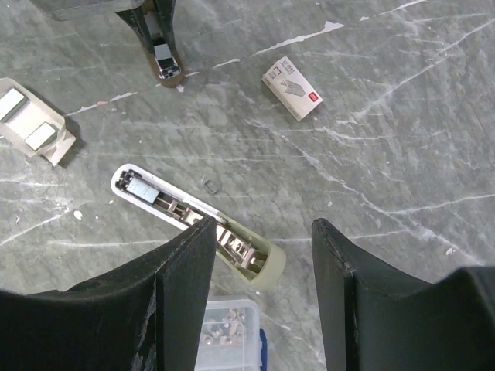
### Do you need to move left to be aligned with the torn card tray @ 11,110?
yes

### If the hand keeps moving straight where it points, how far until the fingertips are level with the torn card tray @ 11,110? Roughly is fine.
about 6 in

